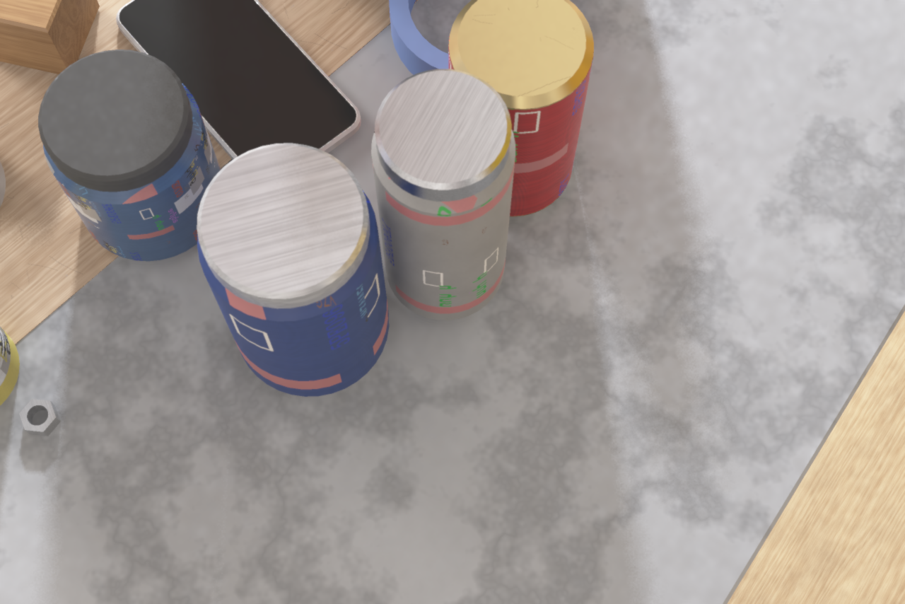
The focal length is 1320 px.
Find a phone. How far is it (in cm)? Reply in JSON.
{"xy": [242, 73], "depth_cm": 71.8}
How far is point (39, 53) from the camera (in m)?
0.71
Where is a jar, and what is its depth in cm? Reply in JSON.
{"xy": [129, 152], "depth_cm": 60.4}
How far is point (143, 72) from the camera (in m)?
0.62
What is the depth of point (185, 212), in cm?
65.0
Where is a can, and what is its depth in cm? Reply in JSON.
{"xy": [531, 84], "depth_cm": 58.6}
